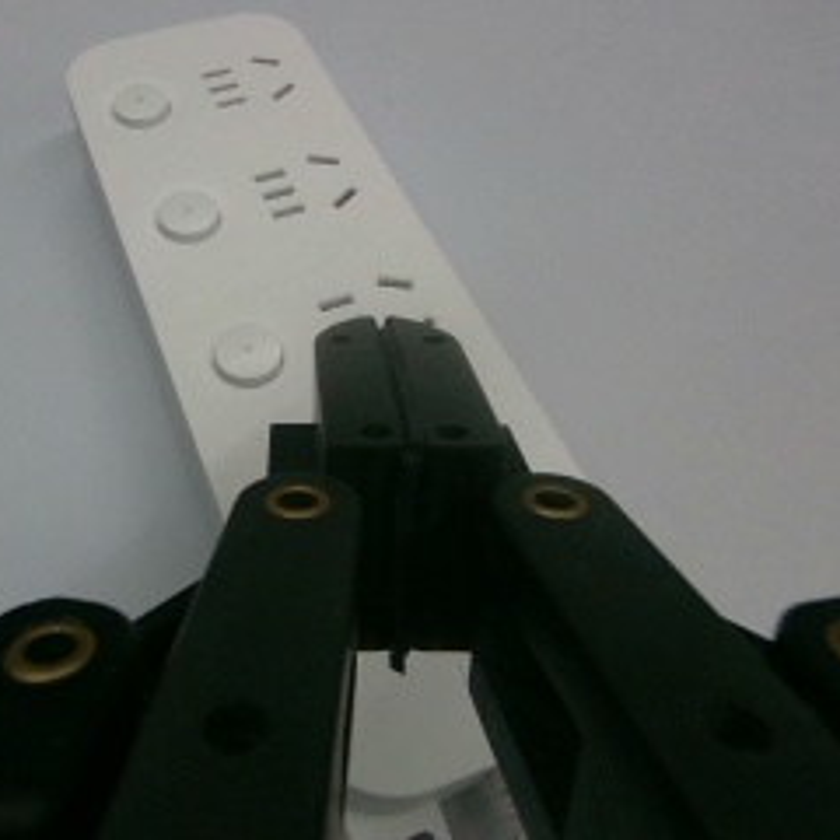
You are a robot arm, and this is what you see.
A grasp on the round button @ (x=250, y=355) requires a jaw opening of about 1.5 centimeters.
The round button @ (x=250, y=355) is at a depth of 15.9 centimeters.
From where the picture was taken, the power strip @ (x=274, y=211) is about 18.2 centimeters away.
